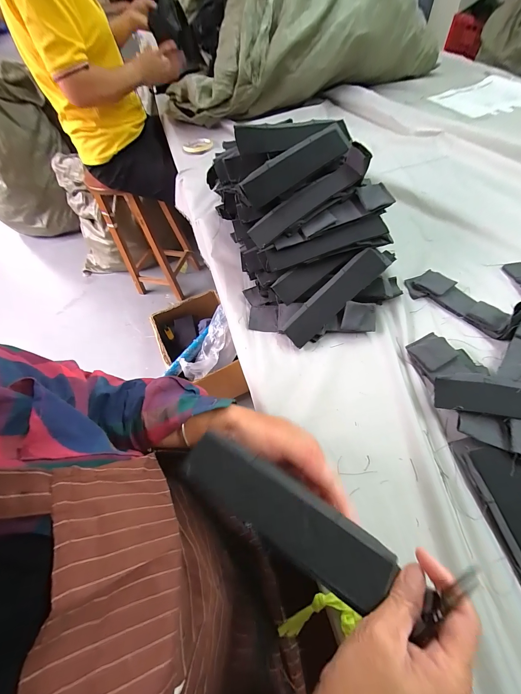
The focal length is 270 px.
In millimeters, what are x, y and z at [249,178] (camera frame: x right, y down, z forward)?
(-12, -244, 416)

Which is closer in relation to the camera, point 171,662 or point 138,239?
point 171,662

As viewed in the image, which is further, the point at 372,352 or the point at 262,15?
the point at 262,15

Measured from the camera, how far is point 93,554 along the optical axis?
0.156m

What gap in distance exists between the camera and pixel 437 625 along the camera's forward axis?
161mm

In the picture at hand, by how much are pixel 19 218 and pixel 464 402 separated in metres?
2.558

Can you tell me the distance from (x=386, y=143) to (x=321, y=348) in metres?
0.729

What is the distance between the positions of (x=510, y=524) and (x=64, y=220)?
2.563m

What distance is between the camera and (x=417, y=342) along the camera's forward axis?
15.12 inches

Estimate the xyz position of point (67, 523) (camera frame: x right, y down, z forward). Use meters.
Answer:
(-0.110, 0.103, 0.154)

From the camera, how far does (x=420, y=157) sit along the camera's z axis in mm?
733

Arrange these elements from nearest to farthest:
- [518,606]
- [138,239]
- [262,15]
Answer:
[518,606], [262,15], [138,239]

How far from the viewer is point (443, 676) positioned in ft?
0.459

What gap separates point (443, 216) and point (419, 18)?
950 millimetres

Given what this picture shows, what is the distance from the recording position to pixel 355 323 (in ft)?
1.347

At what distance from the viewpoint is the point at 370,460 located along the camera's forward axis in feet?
1.047

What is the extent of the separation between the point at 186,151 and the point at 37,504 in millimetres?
1001

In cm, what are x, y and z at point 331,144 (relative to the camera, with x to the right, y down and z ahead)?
(11.4, -31.3, 44.0)

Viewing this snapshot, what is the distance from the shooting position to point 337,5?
0.905 meters

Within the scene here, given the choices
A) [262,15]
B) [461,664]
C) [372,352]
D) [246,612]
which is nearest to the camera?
[461,664]

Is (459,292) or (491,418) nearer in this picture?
(491,418)

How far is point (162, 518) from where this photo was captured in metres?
0.210

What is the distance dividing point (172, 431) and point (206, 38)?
1714mm
